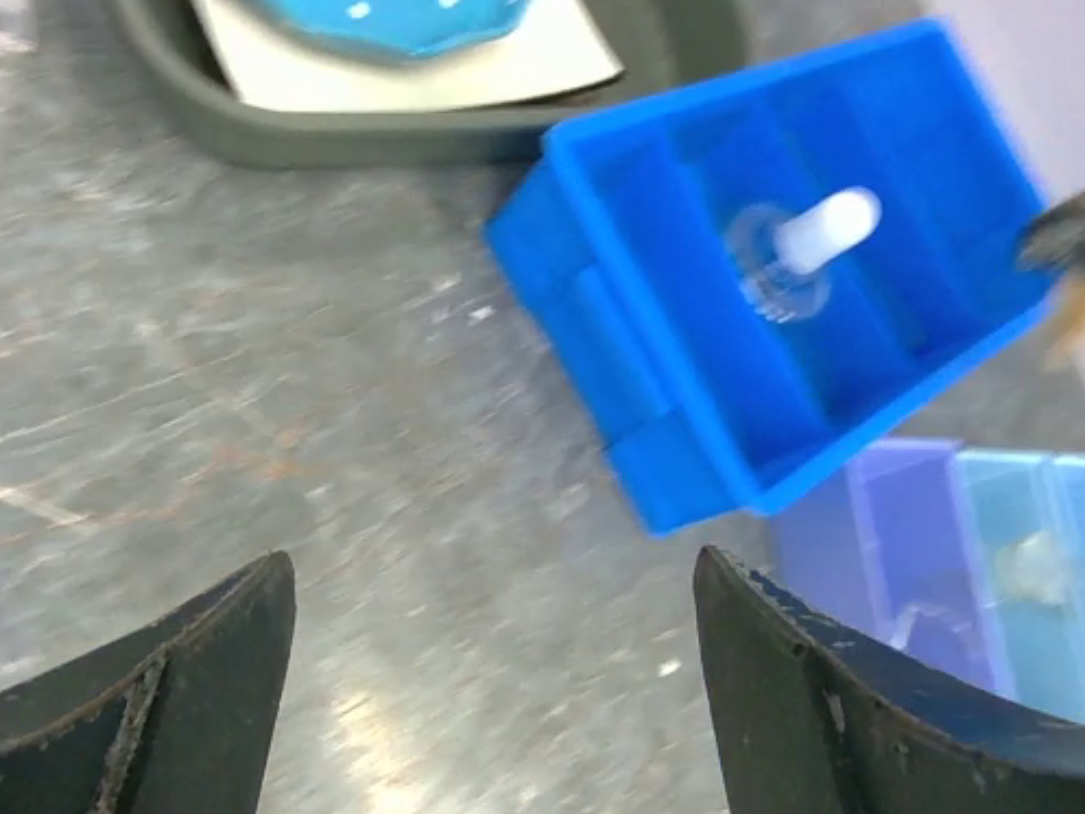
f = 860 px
From the image, the width of the blue divided bin near (756,407) is estimated at 19.5 cm.
The depth of the blue divided bin near (756,407) is 46.0 cm.
